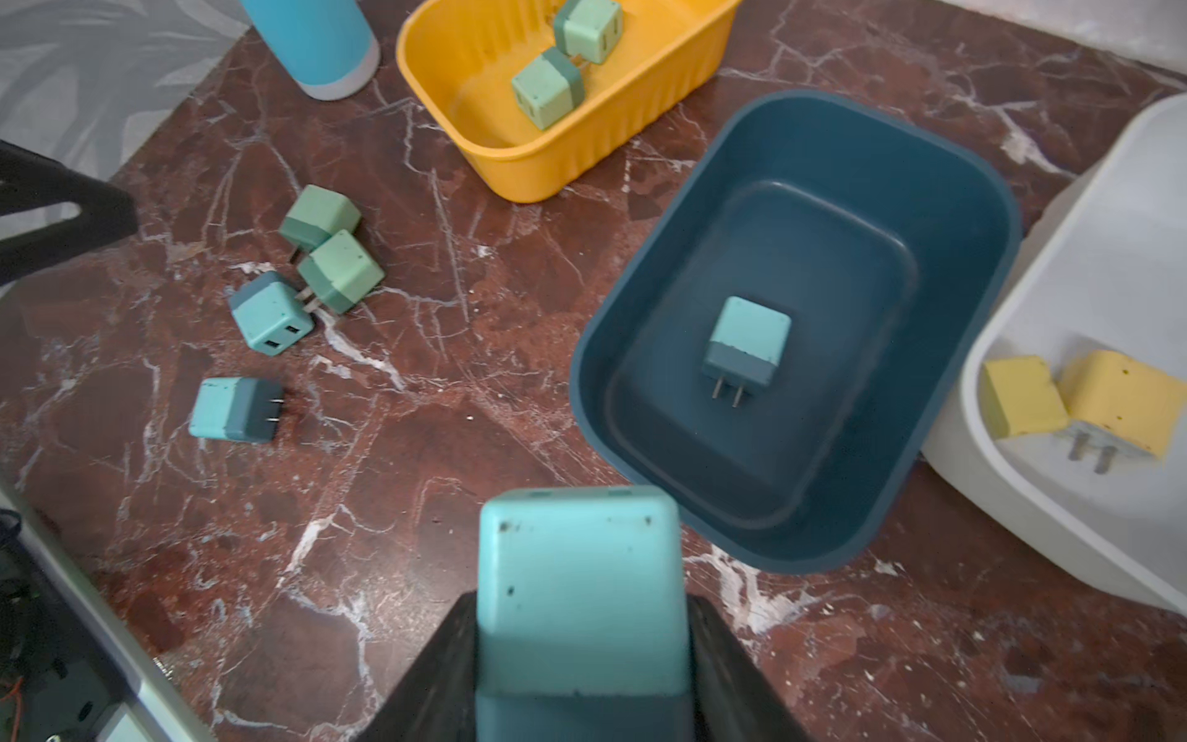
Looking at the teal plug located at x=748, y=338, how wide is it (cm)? About 4.1 centimeters
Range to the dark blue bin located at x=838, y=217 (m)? About 0.293 meters
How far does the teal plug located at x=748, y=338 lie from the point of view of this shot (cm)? About 25.4 centimeters
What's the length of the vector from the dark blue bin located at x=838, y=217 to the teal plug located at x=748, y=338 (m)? About 0.121 meters
